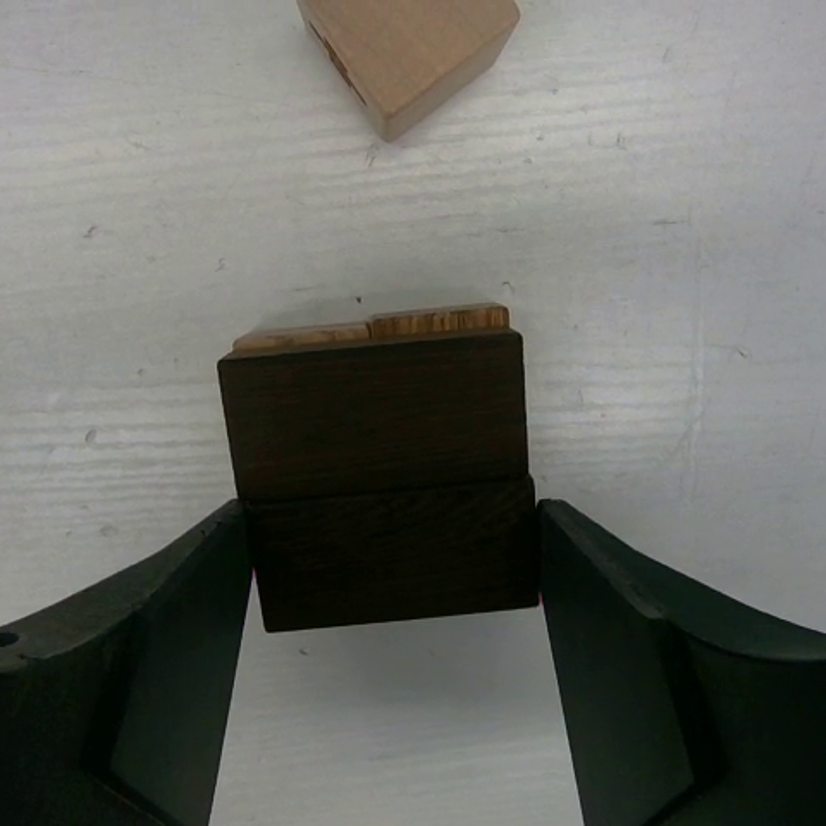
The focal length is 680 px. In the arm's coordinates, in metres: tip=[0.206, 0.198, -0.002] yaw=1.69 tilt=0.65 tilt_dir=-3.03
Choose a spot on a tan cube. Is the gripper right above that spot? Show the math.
Tan cube: pixel (405, 52)
Going straight down, the gripper lands at: (399, 504)
Gap right in the image ≈ 0.001 m
Gap up in the image ≈ 0.087 m
Image right, in the arm's axes = (cos(yaw), sin(yaw)) = (cos(1.69), sin(1.69)) = (-0.119, 0.993)
Image up, in the arm's axes = (-sin(yaw), cos(yaw)) = (-0.993, -0.119)
Move = gap right · image right + gap up · image up = 0.001 · (-0.119, 0.993) + 0.087 · (-0.993, -0.119) = (-0.087, -0.009) m
New position = tip + move = (0.206, 0.198) + (-0.087, -0.009) = (0.119, 0.189) m
Distance to move = √((-0.087)² + (-0.009)²) = 0.087 m
Lined up (within 0.02 m)? 0.087 ≥ 0.02, so no
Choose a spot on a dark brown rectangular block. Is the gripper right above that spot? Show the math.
Dark brown rectangular block: pixel (398, 413)
Going straight down, the gripper lands at: (399, 504)
Gap right in the image ≈ 0.000 m
Gap up in the image ≈ 0.023 m
Image right, in the arm's axes = (cos(yaw), sin(yaw)) = (cos(1.69), sin(1.69)) = (-0.119, 0.993)
Image up, in the arm's axes = (-sin(yaw), cos(yaw)) = (-0.993, -0.119)
Move = gap right · image right + gap up · image up = 0.000 · (-0.119, 0.993) + 0.023 · (-0.993, -0.119) = (-0.023, -0.003) m
New position = tip + move = (0.206, 0.198) + (-0.023, -0.003) = (0.183, 0.195) m
Distance to move = √((-0.023)² + (-0.003)²) = 0.023 m
Lined up (within 0.02 m)? 0.023 ≥ 0.02, so no
